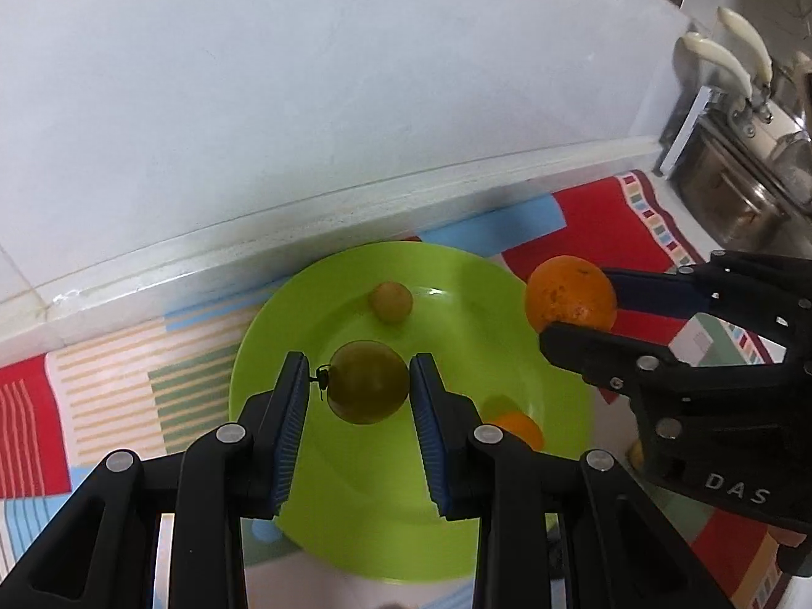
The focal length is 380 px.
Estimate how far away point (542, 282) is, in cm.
13.7
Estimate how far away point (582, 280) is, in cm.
12.6
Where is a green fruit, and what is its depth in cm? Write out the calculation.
Pixel: (364, 381)
Opposite edges: (334, 412), (394, 352)
Span in the image = √((394 - 334)² + (412 - 352)²) = 85 px
Actual span ≈ 2.6 cm
Depth = focal length · actual span / span in the image = 380 · 2.6 / 85 = 11.6 cm
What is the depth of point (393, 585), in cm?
14.5
